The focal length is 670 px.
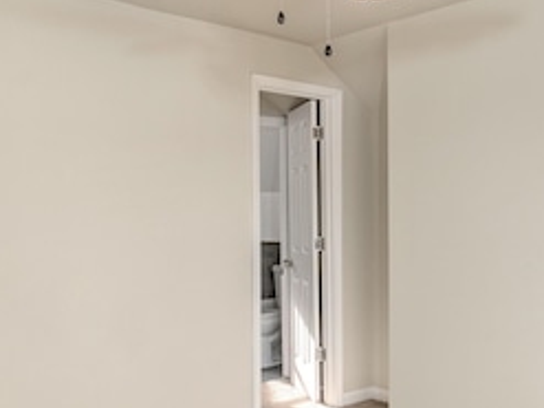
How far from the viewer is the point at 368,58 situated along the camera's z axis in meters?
4.15

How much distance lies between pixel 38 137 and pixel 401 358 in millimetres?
2188

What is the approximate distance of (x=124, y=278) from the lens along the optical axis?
353 centimetres

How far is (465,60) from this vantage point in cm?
340

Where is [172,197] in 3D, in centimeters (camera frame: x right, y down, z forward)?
(-52, -3, 371)

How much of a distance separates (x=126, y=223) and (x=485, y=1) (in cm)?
212

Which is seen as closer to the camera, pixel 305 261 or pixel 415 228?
pixel 415 228

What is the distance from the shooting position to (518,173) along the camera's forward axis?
3141 mm

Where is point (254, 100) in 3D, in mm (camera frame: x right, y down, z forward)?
(-85, -595, 4035)

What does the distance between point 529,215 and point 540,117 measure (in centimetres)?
45

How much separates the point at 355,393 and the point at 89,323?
1.98 meters

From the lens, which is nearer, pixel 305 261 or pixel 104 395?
pixel 104 395

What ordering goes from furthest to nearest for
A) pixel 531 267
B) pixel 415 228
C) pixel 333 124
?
pixel 333 124
pixel 415 228
pixel 531 267

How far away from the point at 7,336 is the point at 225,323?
45.9 inches

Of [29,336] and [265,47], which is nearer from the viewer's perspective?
[29,336]

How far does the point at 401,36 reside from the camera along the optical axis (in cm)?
374

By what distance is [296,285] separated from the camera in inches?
192

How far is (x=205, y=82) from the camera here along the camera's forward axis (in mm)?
3860

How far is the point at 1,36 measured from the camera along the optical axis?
3.23m

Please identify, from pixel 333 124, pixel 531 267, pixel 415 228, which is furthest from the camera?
pixel 333 124

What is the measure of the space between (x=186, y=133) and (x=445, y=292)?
1.64 meters

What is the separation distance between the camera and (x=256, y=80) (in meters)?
4.05

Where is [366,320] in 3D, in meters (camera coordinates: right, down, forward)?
(0.67, 0.82, 4.58)
